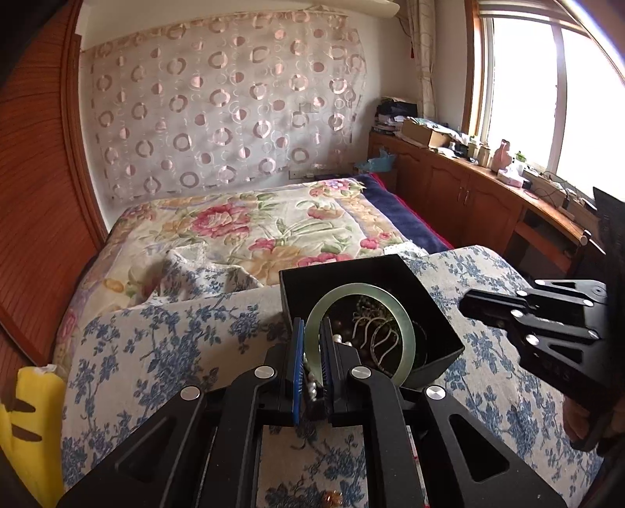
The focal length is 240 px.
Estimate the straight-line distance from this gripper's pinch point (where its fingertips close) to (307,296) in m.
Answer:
0.108

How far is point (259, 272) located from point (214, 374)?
538 millimetres

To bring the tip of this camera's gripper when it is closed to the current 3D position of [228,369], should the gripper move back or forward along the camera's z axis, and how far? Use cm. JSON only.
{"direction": "forward", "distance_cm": 6.8}

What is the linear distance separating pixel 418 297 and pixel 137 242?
102.0 cm

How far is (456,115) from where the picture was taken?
4.536 ft

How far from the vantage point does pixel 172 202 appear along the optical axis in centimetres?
109.3

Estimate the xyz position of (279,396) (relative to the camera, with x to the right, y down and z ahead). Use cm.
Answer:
(-1.1, 4.3, 7.1)

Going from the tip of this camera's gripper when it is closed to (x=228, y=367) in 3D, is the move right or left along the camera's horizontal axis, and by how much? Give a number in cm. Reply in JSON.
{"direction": "left", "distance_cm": 7.8}

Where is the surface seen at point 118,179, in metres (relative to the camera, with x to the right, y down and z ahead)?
(-1.585, -0.712, 1.394)

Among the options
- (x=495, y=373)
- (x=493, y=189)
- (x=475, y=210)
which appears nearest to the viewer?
(x=495, y=373)

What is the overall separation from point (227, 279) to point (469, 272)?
0.605 meters

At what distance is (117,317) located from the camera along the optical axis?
0.749 ft

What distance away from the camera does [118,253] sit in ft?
2.332

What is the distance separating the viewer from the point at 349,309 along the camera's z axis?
0.250 metres

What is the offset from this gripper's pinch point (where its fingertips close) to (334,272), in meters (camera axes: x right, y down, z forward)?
(0.022, -0.028, 0.105)

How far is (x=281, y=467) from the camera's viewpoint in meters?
0.133

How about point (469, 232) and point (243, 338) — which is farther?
point (469, 232)

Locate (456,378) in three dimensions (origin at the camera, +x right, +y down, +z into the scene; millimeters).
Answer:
(143, 111, 188)

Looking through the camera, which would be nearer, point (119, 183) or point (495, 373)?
point (495, 373)

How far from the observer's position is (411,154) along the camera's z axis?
1.534 m

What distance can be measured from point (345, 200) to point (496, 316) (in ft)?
3.632

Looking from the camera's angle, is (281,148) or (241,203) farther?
(281,148)

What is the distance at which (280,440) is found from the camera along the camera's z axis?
0.151 metres

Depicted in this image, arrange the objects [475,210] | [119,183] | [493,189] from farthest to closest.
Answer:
[119,183] → [475,210] → [493,189]

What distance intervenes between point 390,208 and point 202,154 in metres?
1.456

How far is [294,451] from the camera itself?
145 mm

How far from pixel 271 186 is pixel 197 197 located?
0.912 m
